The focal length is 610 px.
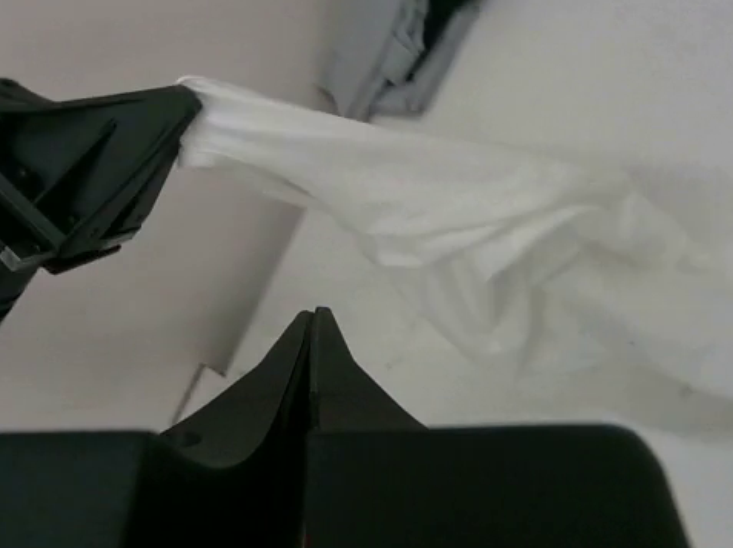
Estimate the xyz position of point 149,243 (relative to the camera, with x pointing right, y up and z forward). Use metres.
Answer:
(-0.285, 0.041, 0.778)

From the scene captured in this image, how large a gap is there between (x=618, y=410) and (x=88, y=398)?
63.3cm

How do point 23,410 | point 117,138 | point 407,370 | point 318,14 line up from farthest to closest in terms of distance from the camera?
point 318,14 → point 23,410 → point 407,370 → point 117,138

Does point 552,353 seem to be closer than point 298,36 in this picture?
Yes

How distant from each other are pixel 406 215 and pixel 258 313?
0.513m

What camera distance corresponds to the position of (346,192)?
0.839 feet

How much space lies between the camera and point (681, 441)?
382 mm

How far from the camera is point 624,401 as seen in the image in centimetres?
41.4

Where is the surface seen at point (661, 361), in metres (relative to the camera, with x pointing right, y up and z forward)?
(0.193, -0.057, 0.407)

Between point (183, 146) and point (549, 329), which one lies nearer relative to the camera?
point (183, 146)

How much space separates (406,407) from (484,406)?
0.261 feet

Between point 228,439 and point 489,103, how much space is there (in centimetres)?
58.2

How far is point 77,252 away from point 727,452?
0.368 meters

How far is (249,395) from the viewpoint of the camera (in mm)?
93

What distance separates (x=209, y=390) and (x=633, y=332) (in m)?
0.544

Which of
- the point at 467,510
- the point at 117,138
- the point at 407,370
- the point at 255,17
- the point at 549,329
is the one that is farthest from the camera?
the point at 255,17

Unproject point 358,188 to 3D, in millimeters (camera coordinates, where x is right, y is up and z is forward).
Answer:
(-3, 37, 256)

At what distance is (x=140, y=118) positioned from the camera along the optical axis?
0.771 ft

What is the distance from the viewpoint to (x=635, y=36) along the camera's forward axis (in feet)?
1.683

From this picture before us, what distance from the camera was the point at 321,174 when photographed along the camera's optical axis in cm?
25.1

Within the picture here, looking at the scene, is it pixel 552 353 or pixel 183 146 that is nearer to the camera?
pixel 183 146

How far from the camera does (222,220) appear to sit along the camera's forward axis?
0.841m

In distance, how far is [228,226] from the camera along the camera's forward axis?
84.7cm
